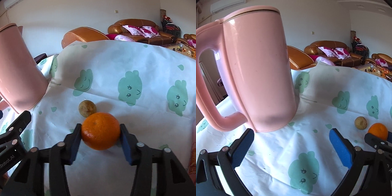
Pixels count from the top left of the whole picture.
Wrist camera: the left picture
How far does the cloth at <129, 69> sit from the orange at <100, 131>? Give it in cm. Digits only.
12
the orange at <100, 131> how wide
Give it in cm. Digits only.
4
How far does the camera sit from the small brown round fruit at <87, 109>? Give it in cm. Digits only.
13
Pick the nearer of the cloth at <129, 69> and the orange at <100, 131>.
orange
